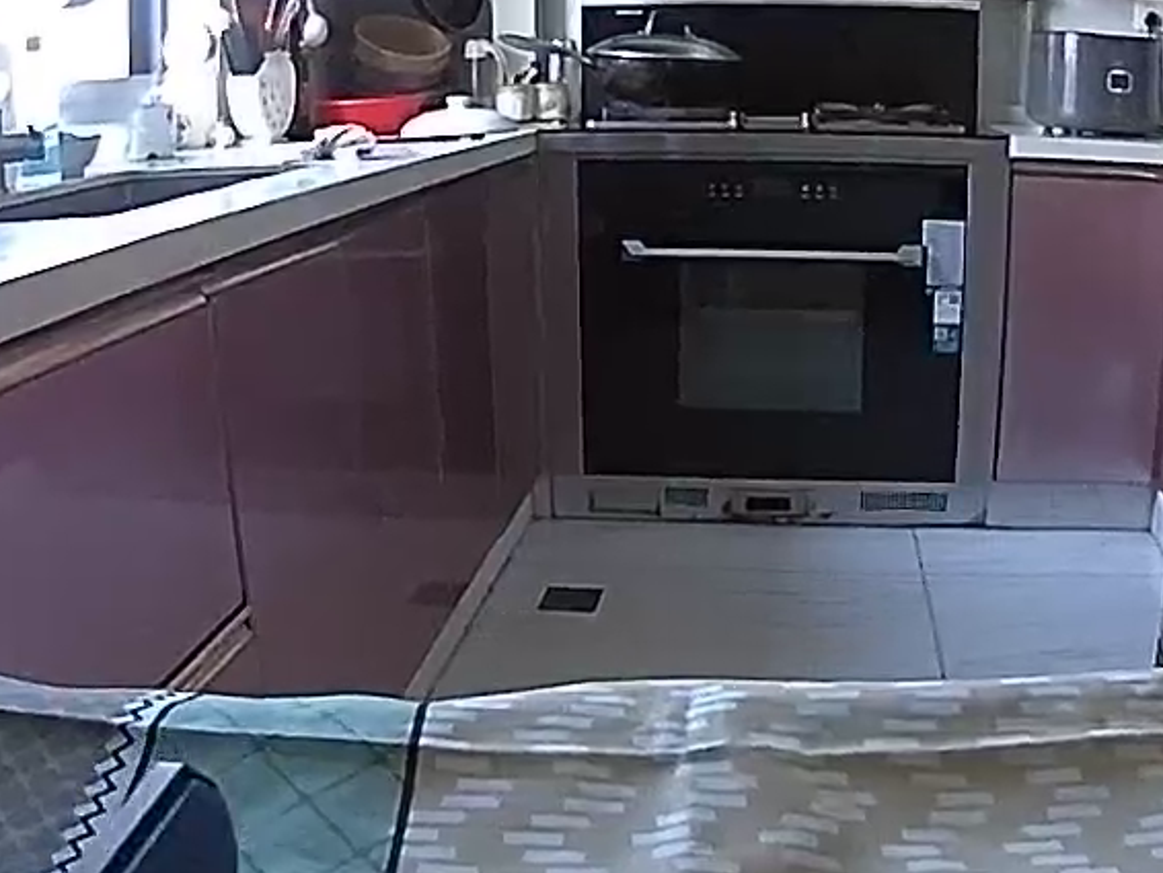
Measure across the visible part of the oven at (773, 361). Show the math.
Actual span ≈ 75.3 cm
Edges: (770, 518), (778, 136)
Span in the image = √((778 − 770)² + (518 − 136)²) = 382 px
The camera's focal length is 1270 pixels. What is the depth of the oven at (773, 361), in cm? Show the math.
Distance = focal length × actual span / span in the image = 1270 × 75.3 / 382 = 250.3 cm
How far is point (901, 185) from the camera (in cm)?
234.1
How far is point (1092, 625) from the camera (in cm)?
209.0
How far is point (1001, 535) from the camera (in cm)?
246.6
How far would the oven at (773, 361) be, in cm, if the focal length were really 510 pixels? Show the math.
Distance = focal length × actual span / span in the image = 510 × 75.3 / 382 = 100.5 cm
